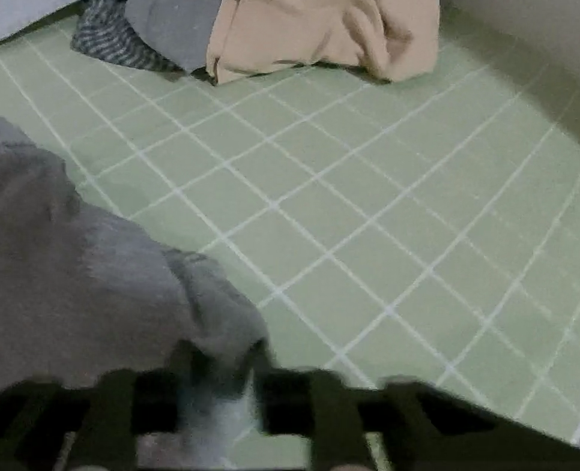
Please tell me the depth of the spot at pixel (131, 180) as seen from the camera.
around 10.7 inches

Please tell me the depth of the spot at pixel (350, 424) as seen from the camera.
around 2.8 inches

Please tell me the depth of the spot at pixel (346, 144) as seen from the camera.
around 12.2 inches

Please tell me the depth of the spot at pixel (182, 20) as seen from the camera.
around 12.6 inches

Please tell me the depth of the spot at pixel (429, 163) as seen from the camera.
around 12.1 inches

